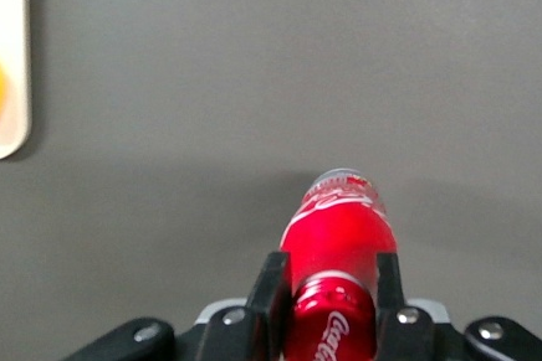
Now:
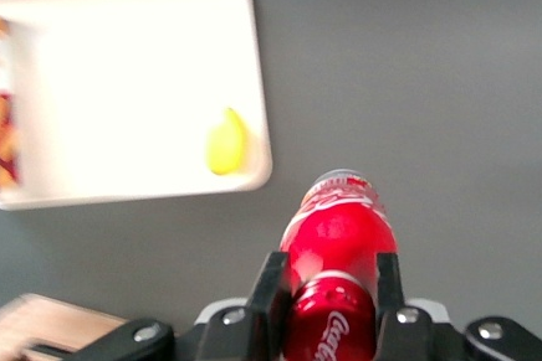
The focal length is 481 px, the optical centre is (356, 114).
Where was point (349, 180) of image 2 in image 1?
moved
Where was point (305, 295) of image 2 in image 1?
moved
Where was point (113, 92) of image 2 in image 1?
out of view
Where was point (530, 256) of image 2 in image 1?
hidden
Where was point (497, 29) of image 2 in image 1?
out of view
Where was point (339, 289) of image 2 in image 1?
moved
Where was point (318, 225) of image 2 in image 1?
moved
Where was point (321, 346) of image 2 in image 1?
moved
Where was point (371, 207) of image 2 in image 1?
moved
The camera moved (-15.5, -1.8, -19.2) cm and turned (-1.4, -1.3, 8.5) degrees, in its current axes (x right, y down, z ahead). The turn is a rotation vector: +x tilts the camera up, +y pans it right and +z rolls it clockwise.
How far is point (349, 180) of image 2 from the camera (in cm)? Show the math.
Match in image 1: it moved, so can't triangulate
Estimated depth: about 23.3 cm
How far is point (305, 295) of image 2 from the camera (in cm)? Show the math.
Match in image 1: it moved, so can't triangulate
Estimated depth: about 13.3 cm
